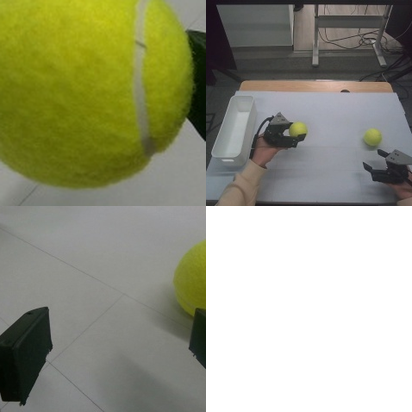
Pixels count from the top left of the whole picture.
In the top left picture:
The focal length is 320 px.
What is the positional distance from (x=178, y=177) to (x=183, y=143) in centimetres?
2.4

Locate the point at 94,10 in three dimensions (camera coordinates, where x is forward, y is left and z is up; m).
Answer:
(0.064, 0.002, 0.018)

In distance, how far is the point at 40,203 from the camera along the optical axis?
18.1 centimetres

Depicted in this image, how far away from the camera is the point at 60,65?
62 mm

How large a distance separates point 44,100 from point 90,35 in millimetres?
16

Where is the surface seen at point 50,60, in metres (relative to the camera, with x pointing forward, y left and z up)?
(0.062, 0.010, 0.008)

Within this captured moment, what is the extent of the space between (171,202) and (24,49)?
0.168m

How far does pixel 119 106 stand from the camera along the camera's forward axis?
0.066 m

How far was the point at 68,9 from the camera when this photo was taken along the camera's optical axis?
0.063 metres

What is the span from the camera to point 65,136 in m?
0.067

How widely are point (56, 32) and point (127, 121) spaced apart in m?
0.023

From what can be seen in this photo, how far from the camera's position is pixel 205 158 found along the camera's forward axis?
22.8cm

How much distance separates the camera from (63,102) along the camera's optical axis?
0.212ft

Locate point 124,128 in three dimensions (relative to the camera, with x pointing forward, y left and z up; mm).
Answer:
(68, -4, -5)

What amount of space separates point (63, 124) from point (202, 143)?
184 mm

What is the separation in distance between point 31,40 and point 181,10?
259mm

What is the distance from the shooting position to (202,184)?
0.217 m

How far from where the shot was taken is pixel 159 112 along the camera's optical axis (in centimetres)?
7.1
